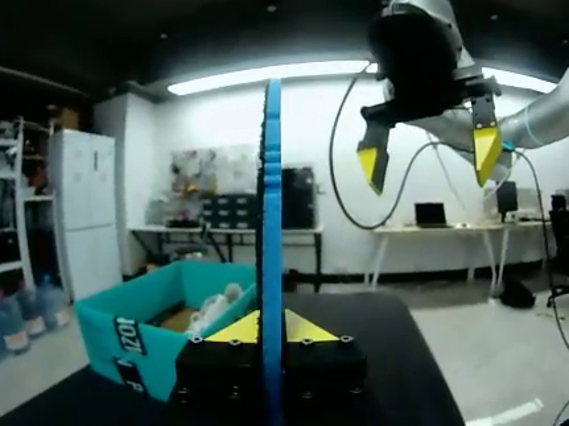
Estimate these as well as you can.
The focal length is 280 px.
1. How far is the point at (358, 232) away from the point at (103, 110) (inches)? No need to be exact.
147 inches
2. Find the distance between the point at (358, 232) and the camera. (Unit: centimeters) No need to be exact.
310 centimeters
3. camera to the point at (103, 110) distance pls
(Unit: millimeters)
3097 millimeters
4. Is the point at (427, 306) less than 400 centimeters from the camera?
yes
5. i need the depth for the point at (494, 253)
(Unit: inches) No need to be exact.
105 inches
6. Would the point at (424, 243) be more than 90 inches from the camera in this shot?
yes
